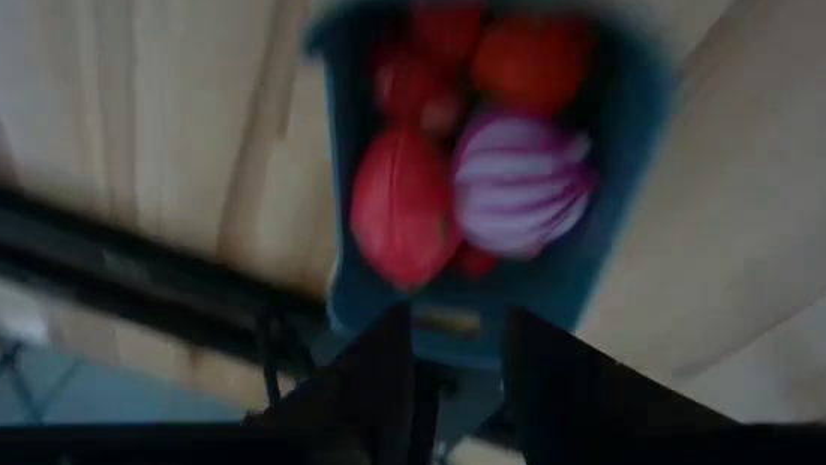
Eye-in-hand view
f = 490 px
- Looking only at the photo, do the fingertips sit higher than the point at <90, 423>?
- Yes.
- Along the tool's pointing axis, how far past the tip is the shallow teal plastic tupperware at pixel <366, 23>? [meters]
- The shallow teal plastic tupperware at pixel <366, 23>: 0.093 meters.
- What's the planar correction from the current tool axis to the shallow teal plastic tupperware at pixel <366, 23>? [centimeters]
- The sideways and vertical offset from the gripper's axis to the shallow teal plastic tupperware at pixel <366, 23> is 2.6 centimeters left and 7.1 centimeters up.
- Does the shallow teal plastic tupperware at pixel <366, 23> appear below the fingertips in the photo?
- No.
